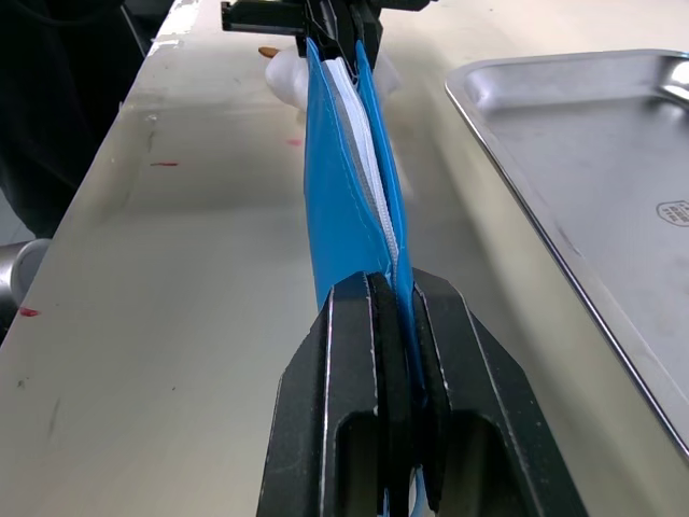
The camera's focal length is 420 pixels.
Q1. Measure how far pixel (517, 192) and pixel (643, 275) are from each other.
A) 14.8 centimetres
B) 6.9 centimetres
A1. B

Q2. In this picture, how far from the camera is pixel (490, 385)?
A) 13.5 centimetres
B) 6.2 centimetres
A2. B

Q3. closer to camera: pixel (643, 275) or pixel (516, 31)?
A) pixel (516, 31)
B) pixel (643, 275)
A3. B

Q4. Work out how far pixel (517, 192) is from the camera's viewpoint.
A) 22.2 centimetres
B) 13.4 centimetres
A4. A

Q5. pixel (351, 378) further from lens than pixel (548, 388)
A) Yes
B) No
A5. B

